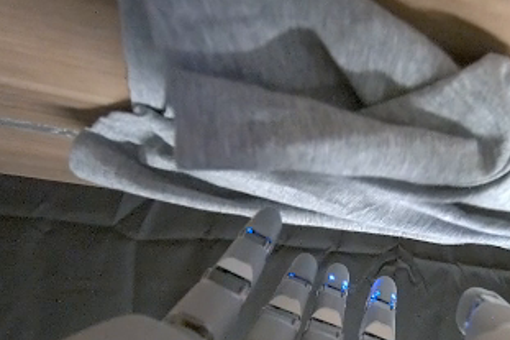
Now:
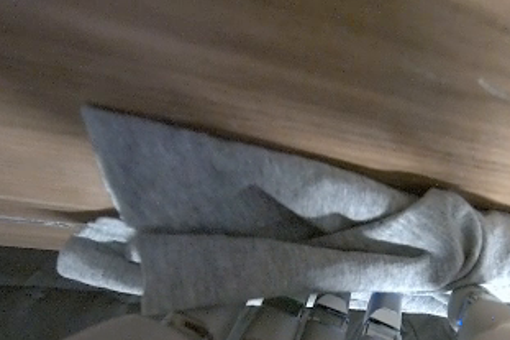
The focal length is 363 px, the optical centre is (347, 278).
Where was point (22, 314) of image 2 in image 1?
[31, 246]
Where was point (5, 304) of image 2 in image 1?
[14, 235]
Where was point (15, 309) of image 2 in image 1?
[24, 241]
